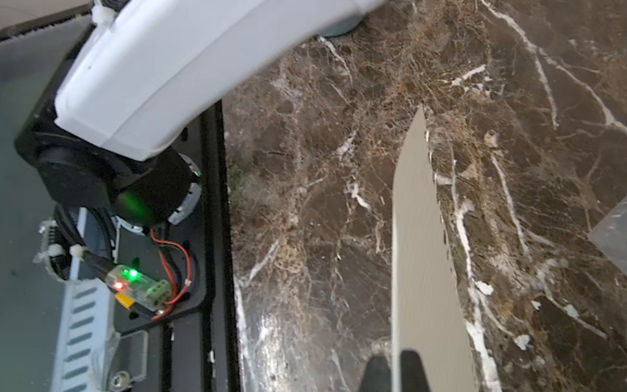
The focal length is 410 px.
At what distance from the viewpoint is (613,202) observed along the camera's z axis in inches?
10.99

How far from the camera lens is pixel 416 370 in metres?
0.086

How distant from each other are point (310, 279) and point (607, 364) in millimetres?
208

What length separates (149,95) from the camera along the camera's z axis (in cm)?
21.1

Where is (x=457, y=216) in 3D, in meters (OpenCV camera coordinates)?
(0.114, 0.015, 0.311)

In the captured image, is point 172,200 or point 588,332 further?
point 172,200

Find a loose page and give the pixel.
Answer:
[421, 254]

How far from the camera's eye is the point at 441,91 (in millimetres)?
365

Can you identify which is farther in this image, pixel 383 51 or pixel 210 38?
pixel 383 51

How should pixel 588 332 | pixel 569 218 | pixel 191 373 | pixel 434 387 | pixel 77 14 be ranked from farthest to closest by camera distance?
pixel 77 14 > pixel 191 373 > pixel 569 218 > pixel 588 332 > pixel 434 387

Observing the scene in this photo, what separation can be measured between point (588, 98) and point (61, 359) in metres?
0.459

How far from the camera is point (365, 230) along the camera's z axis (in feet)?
1.082

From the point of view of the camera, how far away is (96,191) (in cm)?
30.4

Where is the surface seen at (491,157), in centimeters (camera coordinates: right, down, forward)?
(15.0, -3.0, 32.3)

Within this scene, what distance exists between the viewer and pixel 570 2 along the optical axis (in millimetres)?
367

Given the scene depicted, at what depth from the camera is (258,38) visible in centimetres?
15.9

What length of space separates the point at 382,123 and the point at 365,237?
0.103 metres

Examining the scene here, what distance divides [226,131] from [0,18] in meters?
0.370
